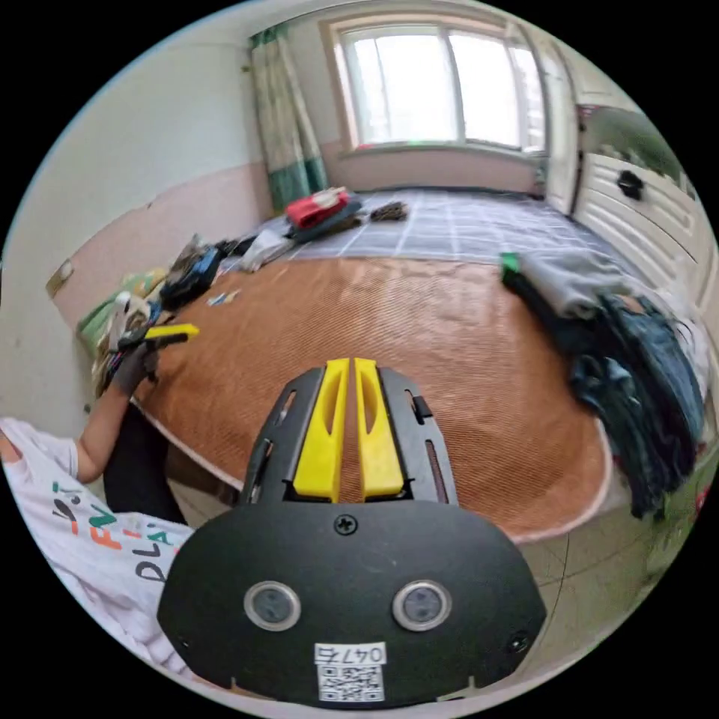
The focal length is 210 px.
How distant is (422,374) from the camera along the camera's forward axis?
464mm

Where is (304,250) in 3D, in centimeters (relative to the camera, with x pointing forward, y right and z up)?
(103.8, -32.6, 63.8)

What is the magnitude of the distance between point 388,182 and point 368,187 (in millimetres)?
256

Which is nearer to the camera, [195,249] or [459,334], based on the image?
[459,334]

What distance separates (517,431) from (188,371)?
36.86 inches

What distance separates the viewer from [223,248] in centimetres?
132.9

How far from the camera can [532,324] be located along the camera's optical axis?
490 millimetres

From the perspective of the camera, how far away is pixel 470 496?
28.7 cm

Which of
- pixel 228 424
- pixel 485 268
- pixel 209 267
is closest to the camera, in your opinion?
pixel 228 424

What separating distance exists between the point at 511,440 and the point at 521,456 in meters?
0.038

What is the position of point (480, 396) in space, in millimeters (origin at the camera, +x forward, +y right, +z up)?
(405, 248, -63)

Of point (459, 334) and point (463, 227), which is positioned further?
point (463, 227)

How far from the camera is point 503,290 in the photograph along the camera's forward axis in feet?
1.977

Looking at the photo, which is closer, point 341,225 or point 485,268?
point 485,268

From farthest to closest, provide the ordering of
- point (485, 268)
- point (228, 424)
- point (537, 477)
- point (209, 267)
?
point (209, 267), point (485, 268), point (228, 424), point (537, 477)

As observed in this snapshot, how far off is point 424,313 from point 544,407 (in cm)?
40.6

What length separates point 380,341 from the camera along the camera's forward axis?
543 mm

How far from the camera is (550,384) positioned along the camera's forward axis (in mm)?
377

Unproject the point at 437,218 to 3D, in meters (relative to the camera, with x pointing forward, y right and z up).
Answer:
(1.181, 0.500, 1.007)

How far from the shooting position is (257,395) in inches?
19.01

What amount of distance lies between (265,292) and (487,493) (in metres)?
0.986

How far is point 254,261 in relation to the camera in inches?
39.41

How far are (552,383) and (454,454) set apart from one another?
30.8 centimetres
